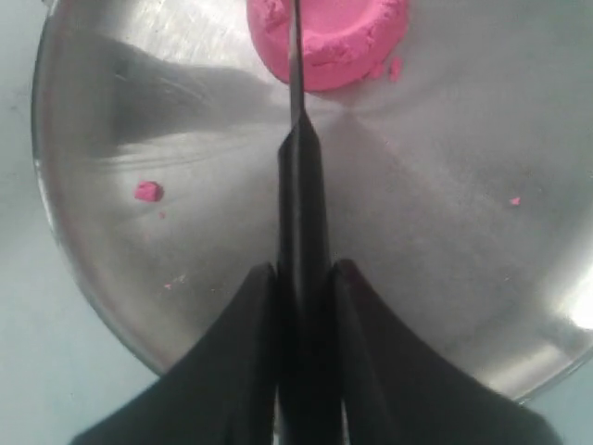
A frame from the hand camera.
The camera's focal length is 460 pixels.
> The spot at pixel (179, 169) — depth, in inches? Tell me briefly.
Approximately 7.8 inches.
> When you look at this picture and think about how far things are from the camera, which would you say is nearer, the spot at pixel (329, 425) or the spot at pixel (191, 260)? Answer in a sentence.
The spot at pixel (329, 425) is in front.
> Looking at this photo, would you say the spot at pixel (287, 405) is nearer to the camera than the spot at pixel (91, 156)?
yes
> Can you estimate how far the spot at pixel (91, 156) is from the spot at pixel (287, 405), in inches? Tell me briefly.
Roughly 6.6 inches in a straight line.
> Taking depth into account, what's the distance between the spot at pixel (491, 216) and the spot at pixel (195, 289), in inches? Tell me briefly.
Somewhere around 5.0 inches.
